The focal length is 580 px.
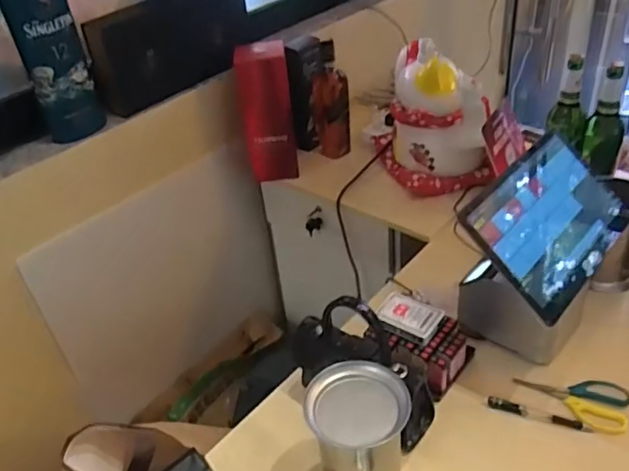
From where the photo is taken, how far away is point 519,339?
2.798 feet

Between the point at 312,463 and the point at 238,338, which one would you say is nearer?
the point at 312,463

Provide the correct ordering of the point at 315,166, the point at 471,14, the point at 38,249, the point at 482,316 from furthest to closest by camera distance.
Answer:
the point at 471,14, the point at 315,166, the point at 38,249, the point at 482,316

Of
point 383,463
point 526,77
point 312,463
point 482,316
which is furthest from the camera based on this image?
point 526,77

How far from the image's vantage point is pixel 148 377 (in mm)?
1273

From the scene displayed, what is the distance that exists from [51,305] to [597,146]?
1.05 metres

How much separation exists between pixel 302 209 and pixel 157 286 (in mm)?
401

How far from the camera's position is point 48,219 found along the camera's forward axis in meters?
1.04

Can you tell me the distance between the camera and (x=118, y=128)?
112.1 cm

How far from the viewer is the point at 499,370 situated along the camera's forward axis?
2.763 feet

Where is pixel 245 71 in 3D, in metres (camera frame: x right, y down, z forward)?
(-0.138, -0.329, 1.152)

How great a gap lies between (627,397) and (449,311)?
0.28 metres

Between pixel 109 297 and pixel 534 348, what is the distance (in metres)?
0.82

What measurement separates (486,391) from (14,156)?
2.890ft

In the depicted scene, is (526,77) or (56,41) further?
(526,77)

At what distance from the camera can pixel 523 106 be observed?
7.251ft

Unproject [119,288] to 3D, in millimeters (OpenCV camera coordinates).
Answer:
(-408, 111, 1197)

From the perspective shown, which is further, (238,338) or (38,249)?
(238,338)

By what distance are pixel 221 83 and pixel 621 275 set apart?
2.842 feet

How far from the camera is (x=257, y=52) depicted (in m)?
1.17

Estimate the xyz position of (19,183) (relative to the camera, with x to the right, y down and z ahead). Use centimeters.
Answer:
(-50.6, -9.0, 98.0)

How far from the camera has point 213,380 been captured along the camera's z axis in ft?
4.68

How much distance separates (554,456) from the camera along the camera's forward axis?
2.427 feet
